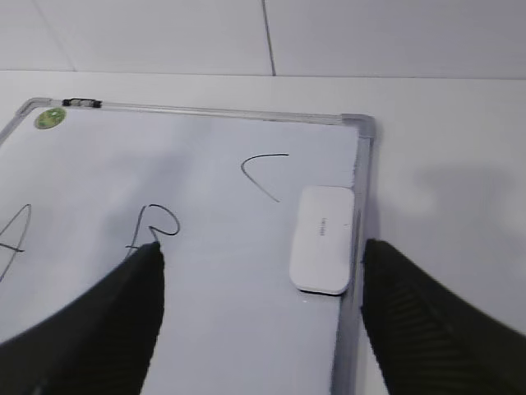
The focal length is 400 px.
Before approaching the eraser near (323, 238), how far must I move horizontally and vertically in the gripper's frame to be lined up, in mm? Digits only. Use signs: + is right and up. [71, -159]
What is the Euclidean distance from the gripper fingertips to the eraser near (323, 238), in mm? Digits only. 318
